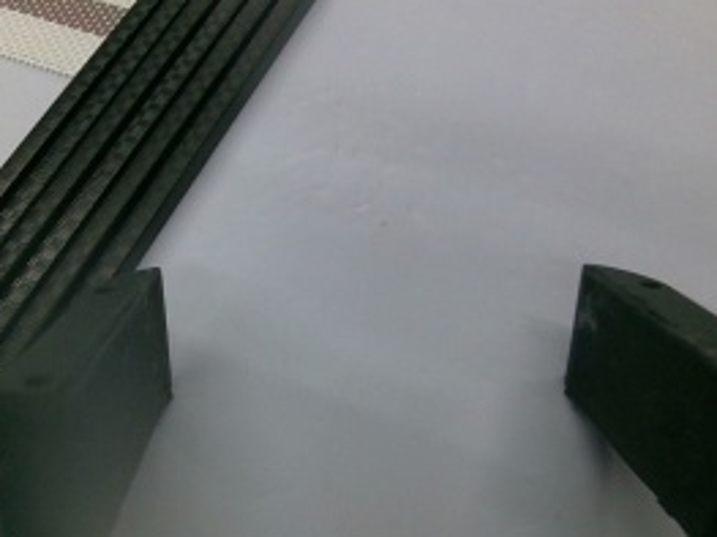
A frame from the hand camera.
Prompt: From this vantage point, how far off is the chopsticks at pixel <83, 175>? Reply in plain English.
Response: Estimated at 11.8cm.

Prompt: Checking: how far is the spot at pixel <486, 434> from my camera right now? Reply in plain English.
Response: It's 10.2cm away.

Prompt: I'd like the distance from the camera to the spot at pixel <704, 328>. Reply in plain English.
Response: Roughly 7.3cm from the viewpoint.

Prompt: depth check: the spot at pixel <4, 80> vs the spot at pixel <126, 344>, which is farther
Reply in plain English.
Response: The spot at pixel <4, 80> is more distant.

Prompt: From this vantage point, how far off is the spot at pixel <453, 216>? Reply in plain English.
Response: That's 12.3cm.

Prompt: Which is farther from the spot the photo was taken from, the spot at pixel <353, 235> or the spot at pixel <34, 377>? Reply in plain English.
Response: The spot at pixel <353, 235>, it's more distant.

